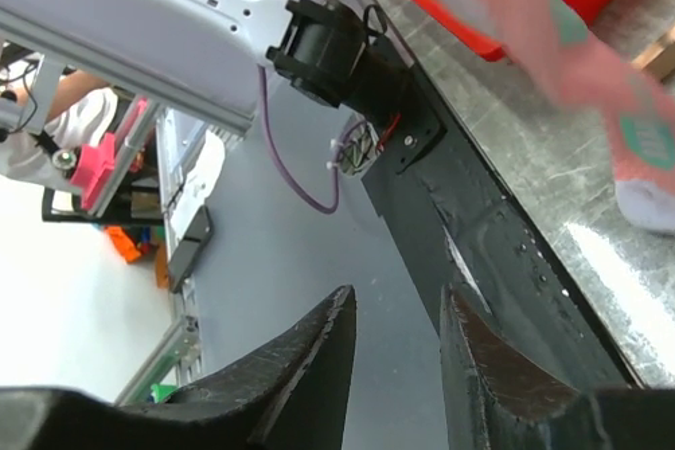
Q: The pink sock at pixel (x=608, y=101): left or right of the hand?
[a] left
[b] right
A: [b]
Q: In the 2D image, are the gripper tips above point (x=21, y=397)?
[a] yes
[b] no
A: [a]
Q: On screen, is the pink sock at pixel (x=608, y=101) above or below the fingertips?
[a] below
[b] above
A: [b]
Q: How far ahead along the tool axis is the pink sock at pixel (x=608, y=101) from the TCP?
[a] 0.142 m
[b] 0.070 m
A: [a]
